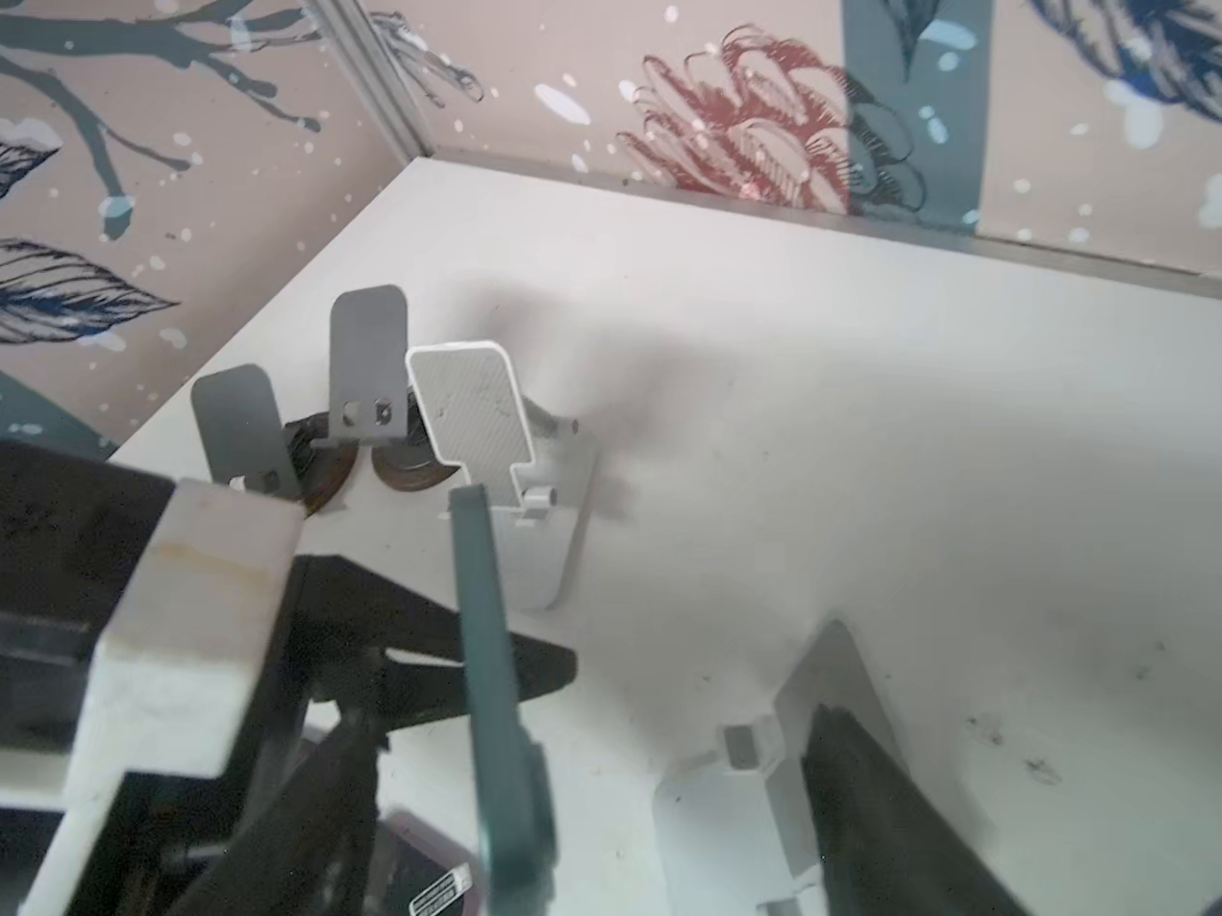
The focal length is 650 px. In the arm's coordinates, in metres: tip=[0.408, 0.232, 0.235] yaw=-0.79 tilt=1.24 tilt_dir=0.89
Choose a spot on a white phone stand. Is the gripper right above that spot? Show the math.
White phone stand: at (736, 802)
Going straight down, the gripper lands at: (761, 906)
Gap right in the picture ≈ -0.011 m
Gap up in the picture ≈ 0.039 m
Picture right, in the arm's axes = (cos(yaw), sin(yaw)) = (cos(-0.79), sin(-0.79)) = (0.704, -0.710)
Picture up, in the arm's axes = (-sin(yaw), cos(yaw)) = (0.710, 0.704)
Move = gap right * picture right + gap up * picture up = -0.011 * (0.704, -0.710) + 0.039 * (0.710, 0.704) = (0.020, 0.035) m
Target = tip + move = (0.408, 0.232) + (0.020, 0.035) = (0.428, 0.267) m
Length of the move = sqrt(0.020^2 + 0.035^2) = 0.040 m
Lined up (within 0.02 m)? 0.040 >= 0.02, so no
